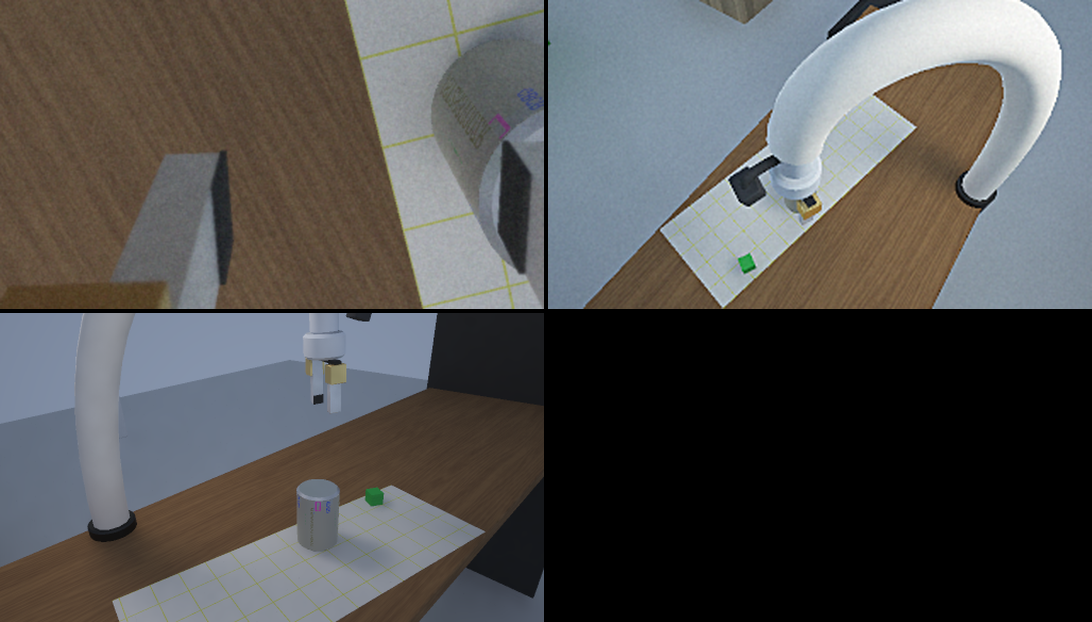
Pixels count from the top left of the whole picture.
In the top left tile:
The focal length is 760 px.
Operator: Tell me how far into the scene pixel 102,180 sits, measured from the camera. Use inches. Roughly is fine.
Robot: 16 inches
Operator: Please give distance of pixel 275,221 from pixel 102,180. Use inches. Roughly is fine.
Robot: 4 inches
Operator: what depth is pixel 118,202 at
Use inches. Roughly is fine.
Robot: 16 inches
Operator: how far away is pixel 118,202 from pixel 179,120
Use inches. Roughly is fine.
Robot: 2 inches
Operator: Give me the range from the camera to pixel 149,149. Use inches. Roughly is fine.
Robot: 15 inches
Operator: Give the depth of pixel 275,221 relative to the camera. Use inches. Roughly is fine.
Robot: 16 inches
